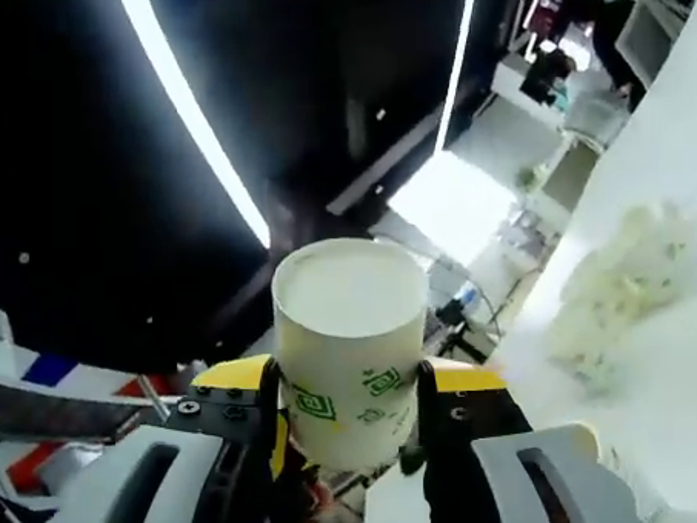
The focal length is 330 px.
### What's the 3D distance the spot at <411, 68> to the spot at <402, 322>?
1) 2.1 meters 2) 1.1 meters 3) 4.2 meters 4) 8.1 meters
3)

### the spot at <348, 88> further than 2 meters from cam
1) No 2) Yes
2)

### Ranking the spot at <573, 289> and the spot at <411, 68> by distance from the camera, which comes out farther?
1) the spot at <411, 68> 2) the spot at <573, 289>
1)

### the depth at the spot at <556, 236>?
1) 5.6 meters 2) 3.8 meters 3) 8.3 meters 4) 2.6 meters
2)

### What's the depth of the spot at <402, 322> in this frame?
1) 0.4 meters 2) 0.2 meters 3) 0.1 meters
3)

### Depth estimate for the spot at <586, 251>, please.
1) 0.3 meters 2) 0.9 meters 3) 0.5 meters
3)

